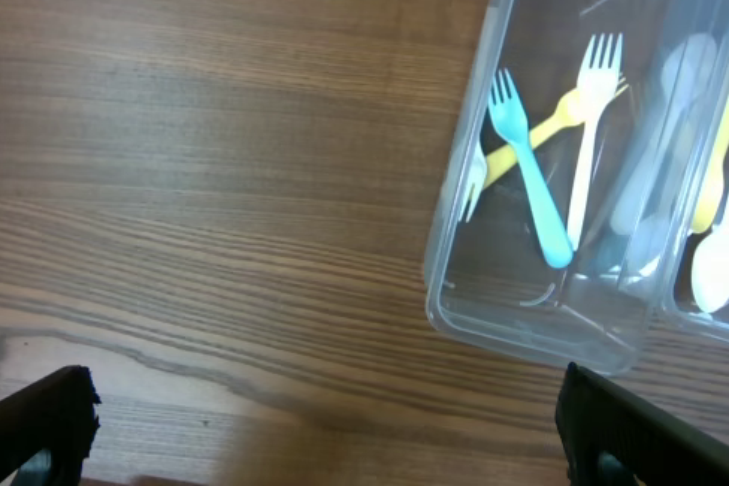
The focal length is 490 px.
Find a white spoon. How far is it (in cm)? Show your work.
Location: (689, 65)
Opposite edges: (630, 233), (700, 33)
Size in the image = sqrt((700 - 630)^2 + (233 - 33)^2) = 212 px
Actual size ≈ 16.5 cm
Distance = focal length * actual size / size in the image = 490 * 16.5 / 212 = 38.1 cm
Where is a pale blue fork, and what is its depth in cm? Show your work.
Location: (505, 111)
Opposite edges: (494, 79), (565, 265)
Size in the image = sqrt((565 - 494)^2 + (265 - 79)^2) = 199 px
Actual size ≈ 15.8 cm
Distance = focal length * actual size / size in the image = 490 * 15.8 / 199 = 38.9 cm
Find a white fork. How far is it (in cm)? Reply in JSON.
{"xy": [599, 74], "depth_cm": 38.0}
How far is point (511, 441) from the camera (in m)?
0.39
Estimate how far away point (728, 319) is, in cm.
38.1
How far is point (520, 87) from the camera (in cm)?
38.3
